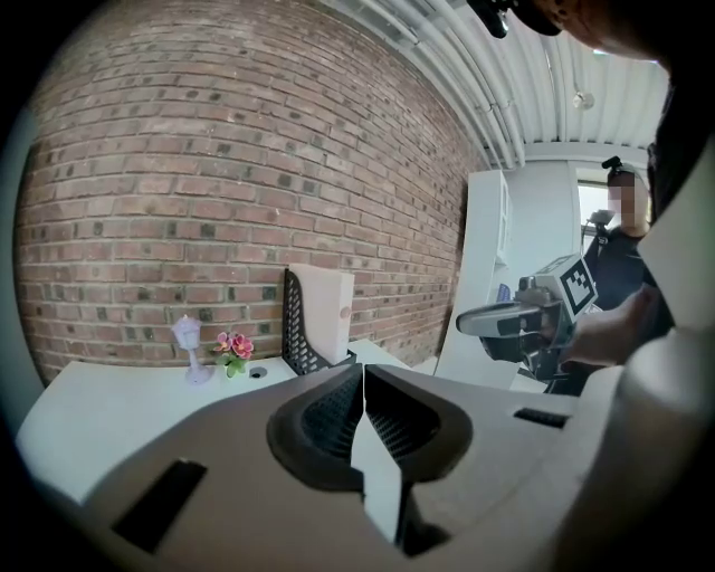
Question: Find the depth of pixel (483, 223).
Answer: Estimated at 103.0 cm.

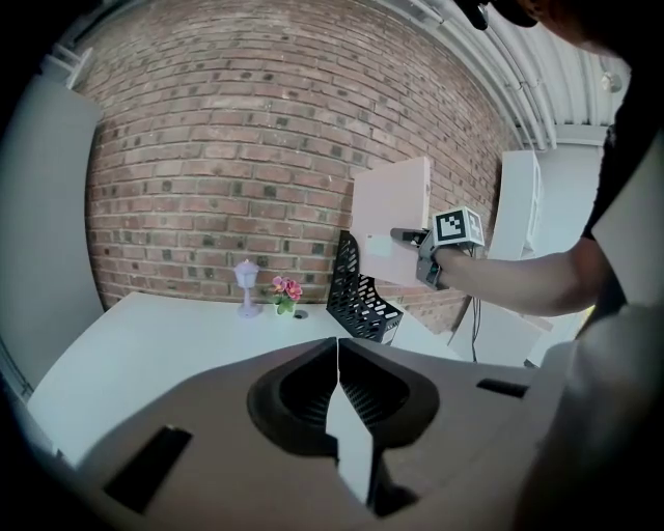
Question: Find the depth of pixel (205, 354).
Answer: Estimated at 29.7 cm.

